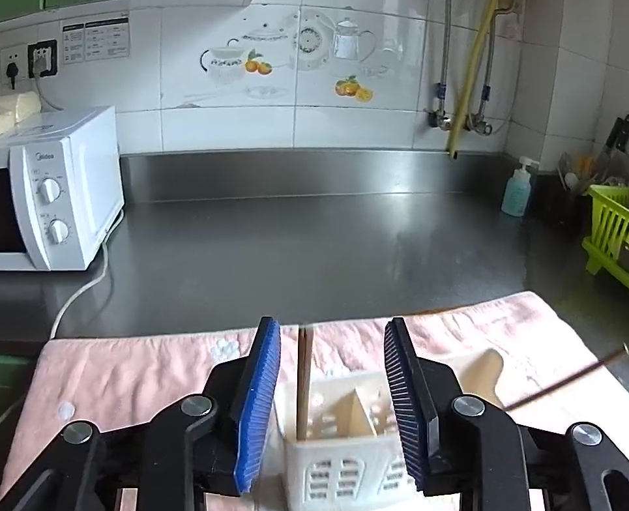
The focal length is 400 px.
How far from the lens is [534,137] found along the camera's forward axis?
3.228ft

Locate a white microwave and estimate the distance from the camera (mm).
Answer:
[16, 198], 532 mm

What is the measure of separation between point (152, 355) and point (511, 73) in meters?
1.138

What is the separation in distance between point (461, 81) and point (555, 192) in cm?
40.1

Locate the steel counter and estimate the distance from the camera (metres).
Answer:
(296, 250), 0.780 metres

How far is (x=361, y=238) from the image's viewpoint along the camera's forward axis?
33.04 inches

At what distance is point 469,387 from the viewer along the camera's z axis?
334mm

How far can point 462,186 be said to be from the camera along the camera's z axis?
44.45 inches

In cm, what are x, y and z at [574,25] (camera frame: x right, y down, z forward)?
(70.3, -61.4, 78.6)

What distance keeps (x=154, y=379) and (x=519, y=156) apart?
109.5 cm

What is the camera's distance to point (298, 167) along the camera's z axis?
1003 millimetres

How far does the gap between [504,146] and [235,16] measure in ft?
2.811

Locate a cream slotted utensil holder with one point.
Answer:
(349,449)

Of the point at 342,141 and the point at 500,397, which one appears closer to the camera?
the point at 500,397

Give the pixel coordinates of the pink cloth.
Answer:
(120,380)

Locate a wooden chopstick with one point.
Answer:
[304, 384]

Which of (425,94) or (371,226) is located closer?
(371,226)

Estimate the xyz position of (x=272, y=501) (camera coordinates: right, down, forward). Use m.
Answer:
(-0.042, 0.236, 0.332)

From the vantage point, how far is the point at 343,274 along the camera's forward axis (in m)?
0.713

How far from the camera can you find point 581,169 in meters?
0.950

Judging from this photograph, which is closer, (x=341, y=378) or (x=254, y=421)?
(x=254, y=421)

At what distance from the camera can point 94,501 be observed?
57mm
